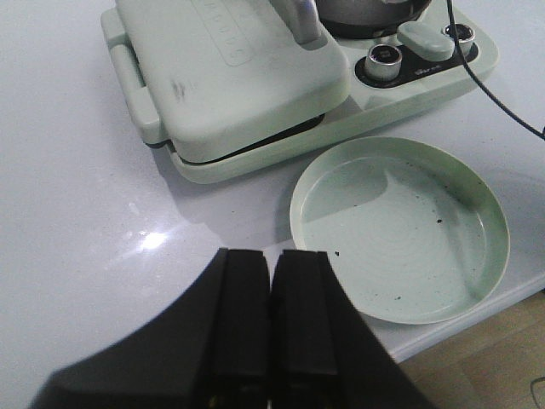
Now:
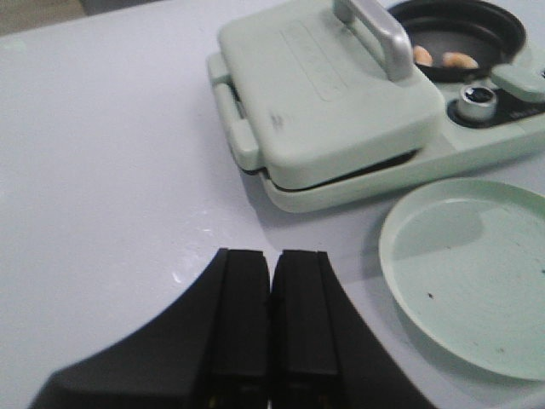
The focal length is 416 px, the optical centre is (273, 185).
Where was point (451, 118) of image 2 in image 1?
[359, 77]
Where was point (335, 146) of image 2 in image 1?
[241, 115]
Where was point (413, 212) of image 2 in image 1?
[324, 173]
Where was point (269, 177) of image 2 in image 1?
[175, 150]
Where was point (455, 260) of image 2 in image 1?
[361, 217]
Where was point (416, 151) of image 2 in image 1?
[325, 114]
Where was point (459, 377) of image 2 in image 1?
hidden
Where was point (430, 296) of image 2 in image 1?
[336, 253]
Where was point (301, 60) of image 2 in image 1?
[203, 17]
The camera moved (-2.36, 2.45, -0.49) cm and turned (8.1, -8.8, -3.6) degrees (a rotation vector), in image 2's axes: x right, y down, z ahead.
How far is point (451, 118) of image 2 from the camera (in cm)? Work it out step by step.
In image 1: (359, 77)
Lens distortion: small
Corrected for the turn = (359, 77) rotated by (-8.1, 8.8, 3.6) degrees = (430, 142)
Parallax in y = 142 − 118 = 24 px
Pixels from centre = 142 − 185 = -43 px
Depth = (focal length × move down − pixels from centre × move ahead) / parallax = (416 × 2.45 − (-43) × (-0.49)) / 24 = (1019.2 − 21.07) / 24 = 998.13 / 24 = 41.6 cm
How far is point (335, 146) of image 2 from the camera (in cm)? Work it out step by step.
In image 1: (241, 115)
Lens distortion: small
Corrected for the turn = (241, 115) rotated by (-8.1, 8.8, 3.6) degrees = (308, 175)
Parallax in y = 175 − 146 = 29 px
Pixels from centre = 175 − 185 = -10 px
Depth = (focal length × move down − pixels from centre × move ahead) / parallax = (416 × 2.45 − (-10) × (-0.49)) / 29 = (1019.2 − 4.9) / 29 = 1014.3 / 29 = 35.0 cm
